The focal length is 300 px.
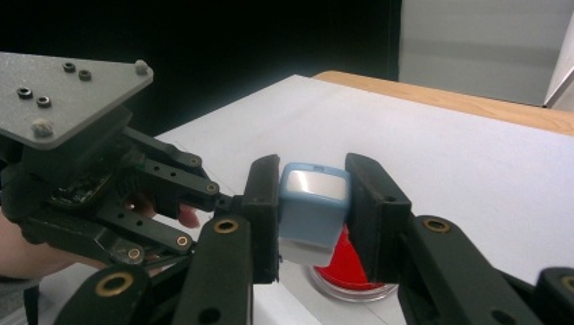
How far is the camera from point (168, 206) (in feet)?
0.610

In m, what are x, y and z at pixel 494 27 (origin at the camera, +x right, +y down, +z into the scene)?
(0.956, -0.617, 1.340)

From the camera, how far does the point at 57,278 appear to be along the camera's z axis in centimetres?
27.9

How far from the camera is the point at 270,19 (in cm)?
86.4

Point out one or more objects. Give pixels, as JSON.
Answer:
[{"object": "blue collar", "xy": [312, 209]}]

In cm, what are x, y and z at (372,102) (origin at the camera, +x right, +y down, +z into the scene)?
(13.7, -9.5, 46.5)

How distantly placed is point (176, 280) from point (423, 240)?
53mm

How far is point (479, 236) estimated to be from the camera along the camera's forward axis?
234 mm

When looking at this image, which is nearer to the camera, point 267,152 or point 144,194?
point 144,194

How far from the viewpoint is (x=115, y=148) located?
159 millimetres

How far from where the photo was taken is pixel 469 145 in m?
0.332

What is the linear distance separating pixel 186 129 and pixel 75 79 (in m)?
0.391

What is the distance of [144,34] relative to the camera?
0.633 metres

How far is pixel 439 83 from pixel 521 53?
37.0cm

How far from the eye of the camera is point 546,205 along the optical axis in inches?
9.70

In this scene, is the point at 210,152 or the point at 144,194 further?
the point at 210,152

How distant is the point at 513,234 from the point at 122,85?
28.5cm

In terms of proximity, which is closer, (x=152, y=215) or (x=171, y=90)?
(x=152, y=215)
